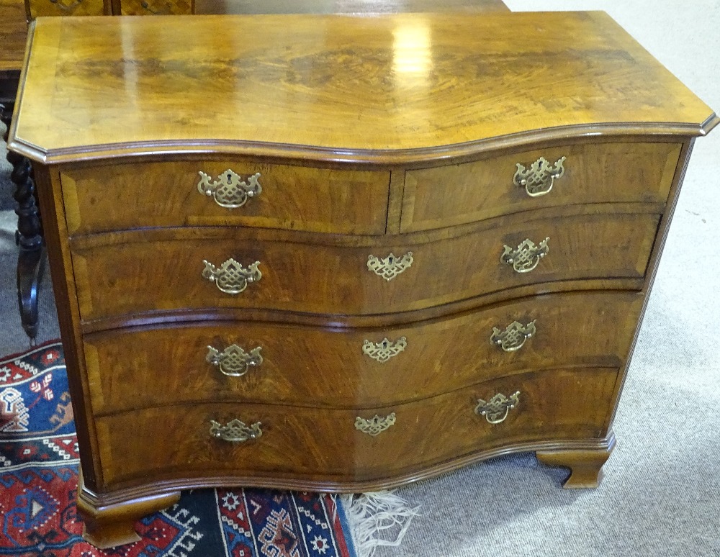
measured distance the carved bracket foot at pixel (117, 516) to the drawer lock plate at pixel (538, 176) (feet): 3.3
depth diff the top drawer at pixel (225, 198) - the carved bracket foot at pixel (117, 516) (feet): -1.1
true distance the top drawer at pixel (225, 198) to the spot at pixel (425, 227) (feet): 1.1
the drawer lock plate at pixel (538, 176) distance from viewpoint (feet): 6.8
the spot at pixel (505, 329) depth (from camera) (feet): 7.5
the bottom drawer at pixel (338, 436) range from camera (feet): 7.6
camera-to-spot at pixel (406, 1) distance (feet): 8.9
